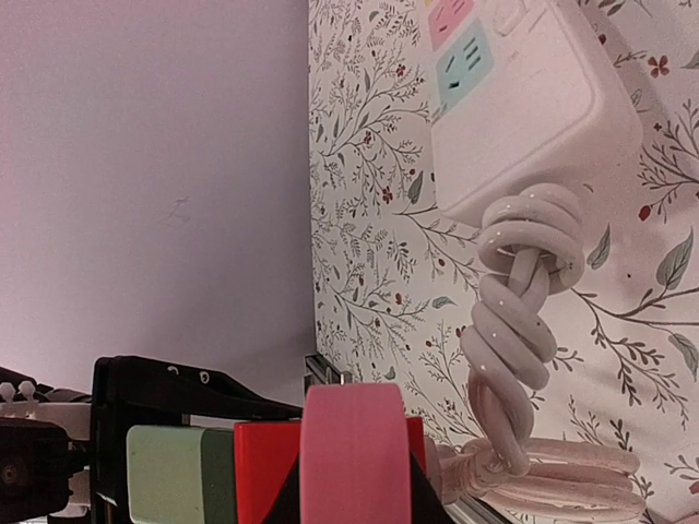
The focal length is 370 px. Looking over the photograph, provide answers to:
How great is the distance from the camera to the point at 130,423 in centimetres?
13.2

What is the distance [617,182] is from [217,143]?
55.0 cm

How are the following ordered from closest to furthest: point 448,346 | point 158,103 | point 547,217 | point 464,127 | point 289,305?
point 547,217, point 464,127, point 448,346, point 158,103, point 289,305

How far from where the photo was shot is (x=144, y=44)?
475 mm

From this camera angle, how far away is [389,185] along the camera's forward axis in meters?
0.367

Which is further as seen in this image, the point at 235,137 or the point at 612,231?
the point at 235,137

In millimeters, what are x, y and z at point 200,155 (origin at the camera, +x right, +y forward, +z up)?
(-239, 544, 166)

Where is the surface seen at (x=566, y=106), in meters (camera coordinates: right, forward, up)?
(0.063, 0.090, 0.045)

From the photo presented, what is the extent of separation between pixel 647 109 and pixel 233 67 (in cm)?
59.1

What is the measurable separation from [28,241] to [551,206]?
65.4 cm

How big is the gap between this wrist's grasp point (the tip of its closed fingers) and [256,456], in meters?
0.031

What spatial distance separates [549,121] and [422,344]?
0.885 ft

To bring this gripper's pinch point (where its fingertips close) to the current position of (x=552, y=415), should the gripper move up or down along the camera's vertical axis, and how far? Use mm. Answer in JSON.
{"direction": "down", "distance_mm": 49}

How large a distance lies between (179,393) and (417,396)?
0.266m

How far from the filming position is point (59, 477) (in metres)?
0.093

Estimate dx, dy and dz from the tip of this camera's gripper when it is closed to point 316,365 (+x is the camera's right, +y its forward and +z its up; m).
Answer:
(-0.060, 0.521, -0.125)

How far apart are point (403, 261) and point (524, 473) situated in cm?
27.7

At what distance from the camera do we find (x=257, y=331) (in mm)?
614

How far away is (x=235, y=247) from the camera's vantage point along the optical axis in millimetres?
585

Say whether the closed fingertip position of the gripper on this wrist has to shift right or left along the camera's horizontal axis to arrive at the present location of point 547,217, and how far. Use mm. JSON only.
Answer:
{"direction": "right", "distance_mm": 53}

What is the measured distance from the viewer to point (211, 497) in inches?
3.92

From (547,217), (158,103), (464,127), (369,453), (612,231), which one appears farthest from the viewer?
(158,103)

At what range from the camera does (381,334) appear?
0.408 meters

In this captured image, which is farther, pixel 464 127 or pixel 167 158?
pixel 167 158

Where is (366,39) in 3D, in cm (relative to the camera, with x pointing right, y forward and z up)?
(1.8, 37.5, 25.2)

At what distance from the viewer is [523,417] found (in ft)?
0.273

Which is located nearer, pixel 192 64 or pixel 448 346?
pixel 448 346
